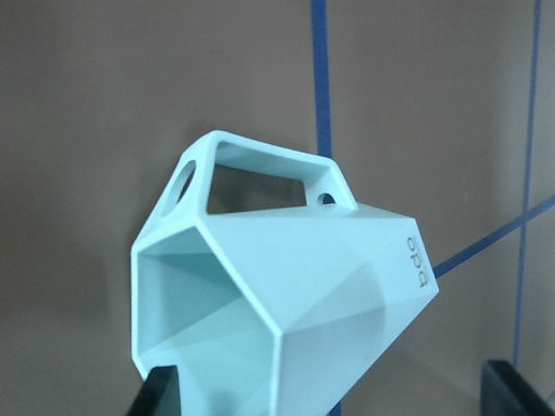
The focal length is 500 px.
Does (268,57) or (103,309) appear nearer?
(103,309)

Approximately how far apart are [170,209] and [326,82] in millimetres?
105

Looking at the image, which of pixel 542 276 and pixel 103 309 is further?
pixel 542 276

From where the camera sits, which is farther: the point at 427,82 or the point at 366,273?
the point at 427,82

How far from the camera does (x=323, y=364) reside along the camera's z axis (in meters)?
0.151

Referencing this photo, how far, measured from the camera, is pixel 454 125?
0.325 meters

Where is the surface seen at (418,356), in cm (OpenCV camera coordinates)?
(9.7, 10.1, 34.1)

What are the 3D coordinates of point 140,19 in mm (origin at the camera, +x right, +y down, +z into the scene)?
(-48, -66, 173)

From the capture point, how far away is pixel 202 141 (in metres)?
0.184

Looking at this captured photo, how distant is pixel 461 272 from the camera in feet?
1.196

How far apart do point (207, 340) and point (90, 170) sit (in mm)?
82

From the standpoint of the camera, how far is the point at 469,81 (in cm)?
32.8

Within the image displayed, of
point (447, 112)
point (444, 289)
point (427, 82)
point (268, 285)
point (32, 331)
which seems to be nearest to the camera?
point (268, 285)

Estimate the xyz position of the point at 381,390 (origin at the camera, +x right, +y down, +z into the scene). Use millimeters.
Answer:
(66, 115, 316)

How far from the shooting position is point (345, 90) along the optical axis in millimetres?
249

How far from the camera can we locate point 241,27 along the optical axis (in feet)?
0.661

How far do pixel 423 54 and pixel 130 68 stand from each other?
0.600ft

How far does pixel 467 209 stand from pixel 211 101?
22.9cm

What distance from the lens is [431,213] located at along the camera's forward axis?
0.323m

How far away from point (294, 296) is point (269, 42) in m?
0.118

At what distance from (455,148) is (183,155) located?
209 mm

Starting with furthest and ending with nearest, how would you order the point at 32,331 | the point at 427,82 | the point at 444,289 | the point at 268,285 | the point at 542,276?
the point at 542,276, the point at 444,289, the point at 427,82, the point at 32,331, the point at 268,285

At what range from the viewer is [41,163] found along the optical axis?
0.160 metres
